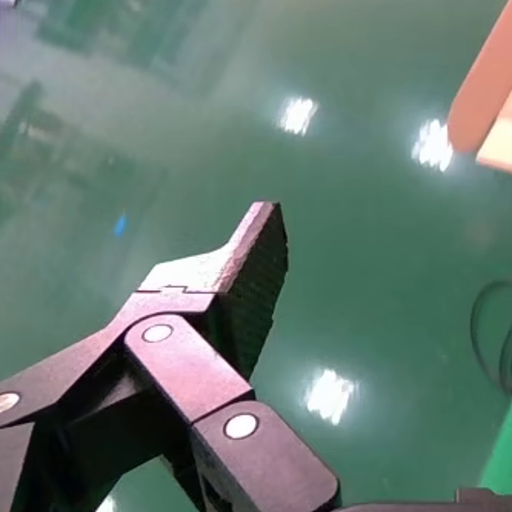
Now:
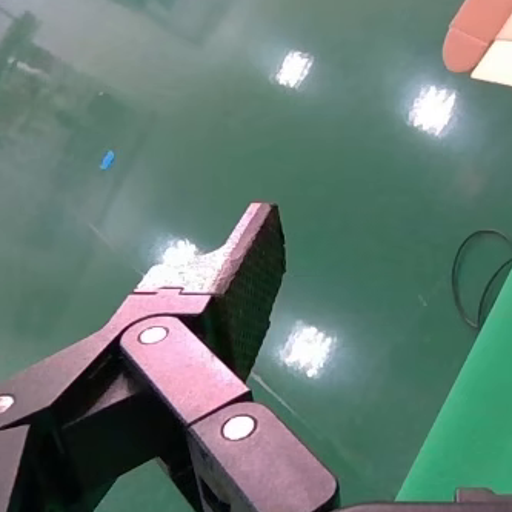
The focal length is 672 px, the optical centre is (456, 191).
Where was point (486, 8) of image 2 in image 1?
[486, 85]
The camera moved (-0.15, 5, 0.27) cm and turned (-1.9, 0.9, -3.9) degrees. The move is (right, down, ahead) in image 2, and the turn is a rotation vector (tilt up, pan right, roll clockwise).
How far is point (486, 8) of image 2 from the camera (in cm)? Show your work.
In image 1: (486, 85)
Lens distortion: small
Corrected for the turn = (486, 85) rotated by (1.9, -0.9, 3.9) degrees = (484, 64)
Shift in y = 64 - 8 = 56 px
Pixels from centre = 64 - 191 = -127 px
Depth = (focal length * move down - pixels from centre * move ahead) / shift = (672 * 5 - (-127) * 0.27) / 56 = (3360 - (-34.29)) / 56 = 3394.29 / 56 = 60.6 cm
